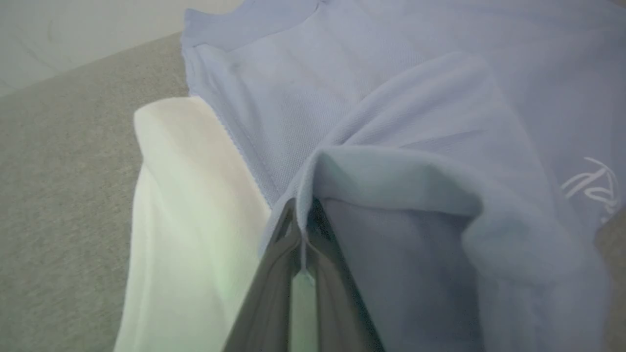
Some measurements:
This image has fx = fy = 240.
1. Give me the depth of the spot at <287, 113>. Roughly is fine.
150mm
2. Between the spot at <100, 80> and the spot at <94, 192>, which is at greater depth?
the spot at <100, 80>
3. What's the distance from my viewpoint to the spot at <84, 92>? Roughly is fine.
182mm
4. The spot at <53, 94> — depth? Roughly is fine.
184mm
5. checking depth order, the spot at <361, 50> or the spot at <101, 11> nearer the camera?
the spot at <361, 50>
